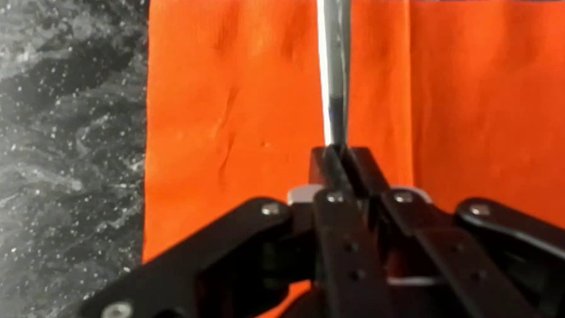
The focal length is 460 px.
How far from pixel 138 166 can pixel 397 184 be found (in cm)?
11.9

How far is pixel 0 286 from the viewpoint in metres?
0.209

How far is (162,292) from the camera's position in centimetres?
9.1

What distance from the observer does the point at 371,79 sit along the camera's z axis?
0.707 ft

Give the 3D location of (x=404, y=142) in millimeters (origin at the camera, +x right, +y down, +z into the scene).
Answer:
(56, -8, 216)

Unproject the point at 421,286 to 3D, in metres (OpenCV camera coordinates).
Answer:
(0.029, 0.026, 0.100)

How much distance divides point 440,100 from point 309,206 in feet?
0.373

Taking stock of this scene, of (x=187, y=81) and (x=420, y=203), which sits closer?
(x=420, y=203)

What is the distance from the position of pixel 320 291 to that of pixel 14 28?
19.7 centimetres

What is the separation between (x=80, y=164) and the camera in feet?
0.692

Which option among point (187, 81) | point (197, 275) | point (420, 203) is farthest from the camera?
point (187, 81)

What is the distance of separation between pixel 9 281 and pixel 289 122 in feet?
0.481

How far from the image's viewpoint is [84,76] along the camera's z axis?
211 millimetres

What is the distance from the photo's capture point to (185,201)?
8.39 inches

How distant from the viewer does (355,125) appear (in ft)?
0.706

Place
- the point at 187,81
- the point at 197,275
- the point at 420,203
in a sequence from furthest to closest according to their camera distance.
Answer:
the point at 187,81
the point at 420,203
the point at 197,275

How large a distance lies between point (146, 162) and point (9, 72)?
0.253ft

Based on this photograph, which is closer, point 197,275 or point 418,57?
point 197,275

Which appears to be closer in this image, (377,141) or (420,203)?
(420,203)

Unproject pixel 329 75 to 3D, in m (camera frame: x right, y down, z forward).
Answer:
(0.017, -0.030, 0.168)

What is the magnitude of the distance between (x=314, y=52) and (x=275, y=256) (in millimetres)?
120

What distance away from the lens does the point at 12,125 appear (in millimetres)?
209

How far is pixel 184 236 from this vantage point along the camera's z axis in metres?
0.213
